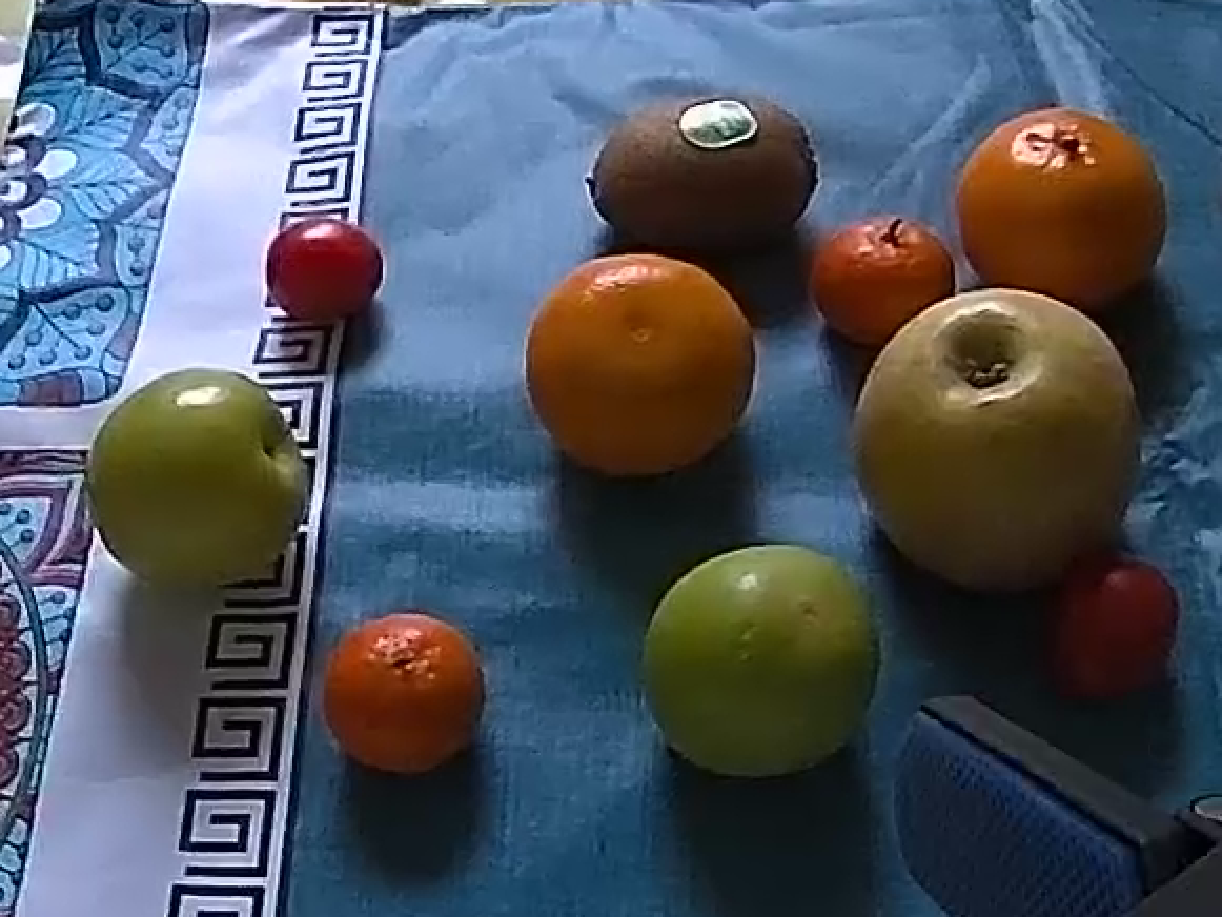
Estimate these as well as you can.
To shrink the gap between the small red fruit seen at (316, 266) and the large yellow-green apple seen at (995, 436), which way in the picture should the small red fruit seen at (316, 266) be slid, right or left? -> right
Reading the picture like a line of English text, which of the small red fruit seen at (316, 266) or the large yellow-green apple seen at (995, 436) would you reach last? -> the large yellow-green apple
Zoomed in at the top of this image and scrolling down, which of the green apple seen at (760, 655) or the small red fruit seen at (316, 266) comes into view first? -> the small red fruit
